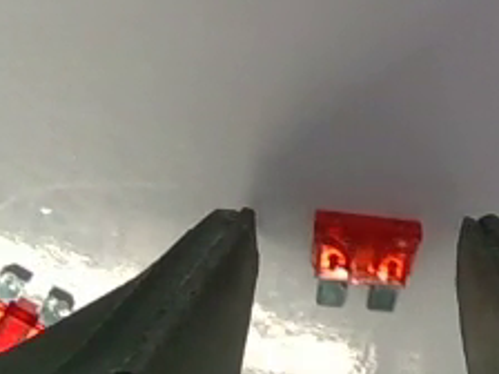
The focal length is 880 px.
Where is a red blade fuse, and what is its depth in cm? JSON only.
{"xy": [357, 248], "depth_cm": 15.8}
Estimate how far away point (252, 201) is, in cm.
15.8
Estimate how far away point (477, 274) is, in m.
0.124
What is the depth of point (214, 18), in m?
0.147
